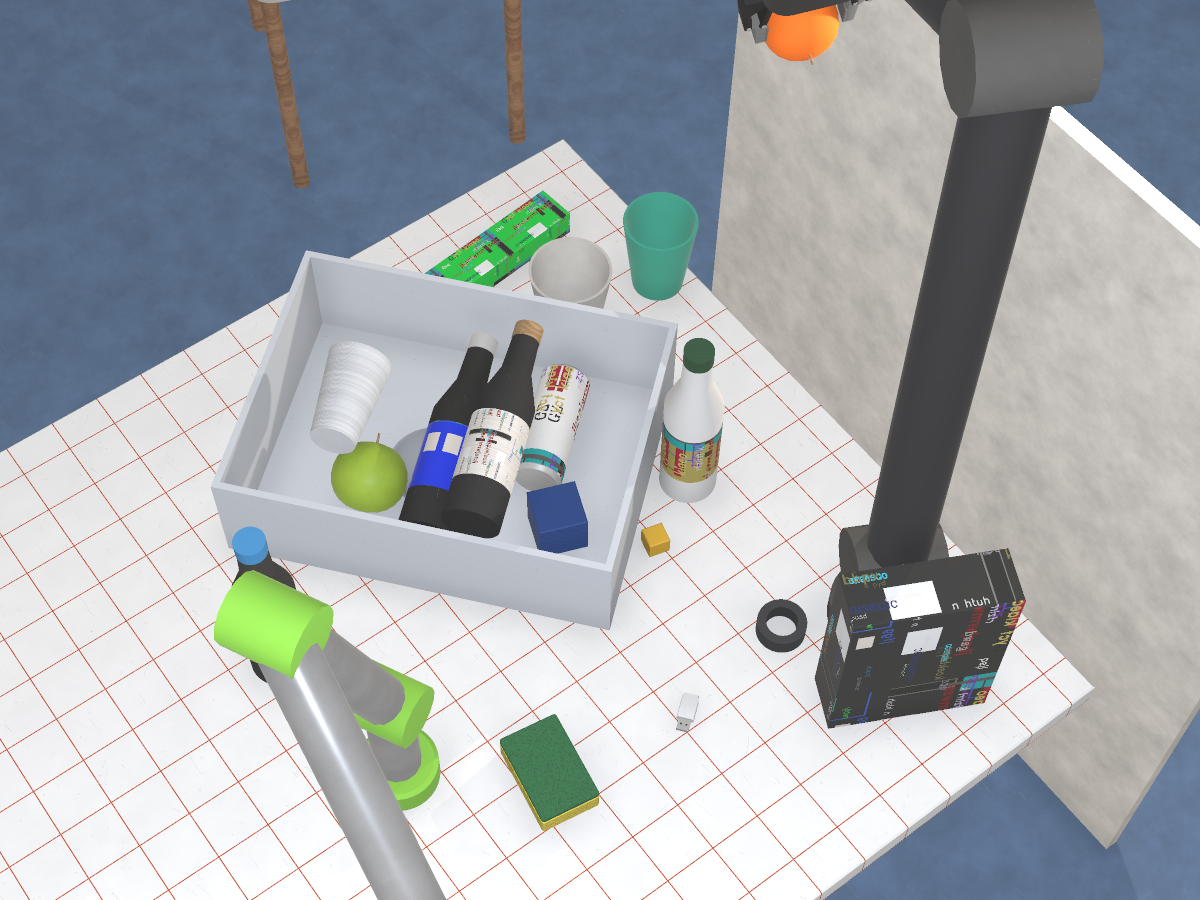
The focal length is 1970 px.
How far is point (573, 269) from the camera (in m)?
2.145
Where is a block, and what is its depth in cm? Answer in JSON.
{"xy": [655, 539], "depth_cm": 199.7}
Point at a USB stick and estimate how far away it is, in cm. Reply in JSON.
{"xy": [687, 711], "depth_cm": 191.0}
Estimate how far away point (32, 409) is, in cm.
310.0
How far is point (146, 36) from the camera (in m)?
3.534
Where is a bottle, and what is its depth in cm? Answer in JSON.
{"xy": [447, 436], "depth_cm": 197.8}
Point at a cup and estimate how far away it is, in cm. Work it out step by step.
Position in the image: (348, 395)
Opposite edges: (338, 453), (364, 344)
Apparent size = √((364 − 338)² + (453 − 344)²) = 112 px
True size ≈ 11.2 cm
Depth = focal length × true size ÷ apparent size = 1970 × 11.2 ÷ 112 = 197.0 cm
